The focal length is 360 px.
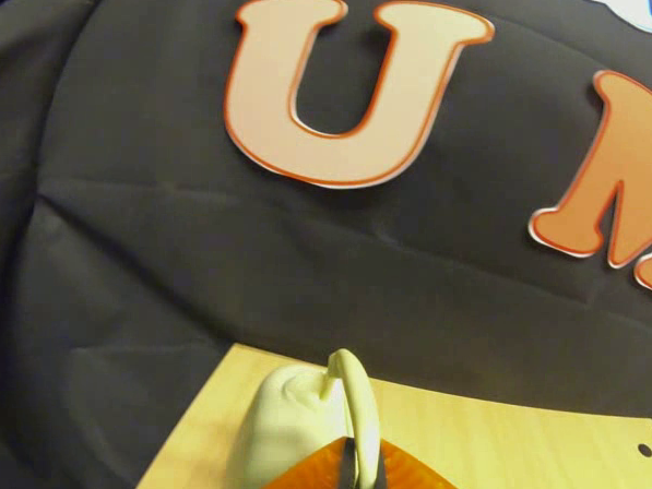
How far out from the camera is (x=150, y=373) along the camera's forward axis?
59.9 centimetres

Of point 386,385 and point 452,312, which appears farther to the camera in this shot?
point 386,385

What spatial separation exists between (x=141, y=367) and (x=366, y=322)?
0.465 meters

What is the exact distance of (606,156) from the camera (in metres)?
0.332

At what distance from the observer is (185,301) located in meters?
0.561

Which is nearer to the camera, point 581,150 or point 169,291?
point 581,150

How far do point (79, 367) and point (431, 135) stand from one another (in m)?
0.770

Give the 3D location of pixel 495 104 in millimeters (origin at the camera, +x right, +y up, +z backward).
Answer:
(190, 199, -351)

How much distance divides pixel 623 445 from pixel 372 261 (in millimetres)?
785

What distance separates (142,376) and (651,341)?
3.348 ft

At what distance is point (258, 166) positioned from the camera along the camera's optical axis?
43.8 centimetres

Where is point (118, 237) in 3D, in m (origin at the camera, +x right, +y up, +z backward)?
(-0.352, 0.029, -0.521)

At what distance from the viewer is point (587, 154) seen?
1.117 ft

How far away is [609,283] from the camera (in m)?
0.402

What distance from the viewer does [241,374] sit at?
58.4 cm

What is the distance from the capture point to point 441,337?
1.667ft

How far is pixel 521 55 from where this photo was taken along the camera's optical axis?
0.315 meters

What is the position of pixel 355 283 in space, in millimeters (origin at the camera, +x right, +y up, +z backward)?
(42, -62, -493)

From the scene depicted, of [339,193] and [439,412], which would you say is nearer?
[339,193]

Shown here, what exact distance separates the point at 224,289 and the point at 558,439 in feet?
2.459

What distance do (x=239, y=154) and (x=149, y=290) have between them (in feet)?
1.049
